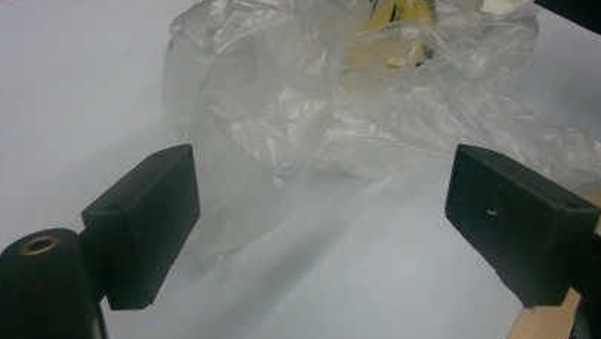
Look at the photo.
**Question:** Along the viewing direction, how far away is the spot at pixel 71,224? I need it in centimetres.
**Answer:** 20.3 cm

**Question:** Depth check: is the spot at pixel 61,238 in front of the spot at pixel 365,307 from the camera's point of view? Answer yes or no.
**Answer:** yes

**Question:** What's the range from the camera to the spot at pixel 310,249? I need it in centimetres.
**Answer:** 22.4 cm

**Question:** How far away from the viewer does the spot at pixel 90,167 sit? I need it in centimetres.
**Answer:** 22.9 cm

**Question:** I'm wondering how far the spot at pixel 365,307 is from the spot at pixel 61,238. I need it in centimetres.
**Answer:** 18.6 cm

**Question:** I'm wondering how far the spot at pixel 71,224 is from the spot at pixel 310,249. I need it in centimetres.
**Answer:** 15.6 cm

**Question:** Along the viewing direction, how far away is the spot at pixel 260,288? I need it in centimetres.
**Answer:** 20.2 cm

